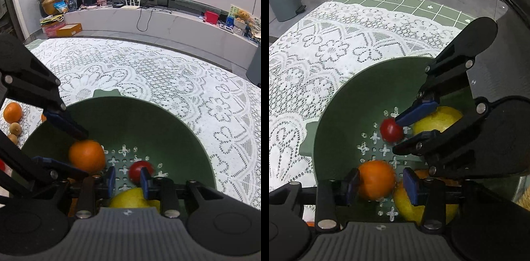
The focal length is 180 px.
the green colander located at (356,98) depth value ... 188 mm
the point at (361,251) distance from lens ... 47 mm
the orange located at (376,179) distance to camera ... 146 mm
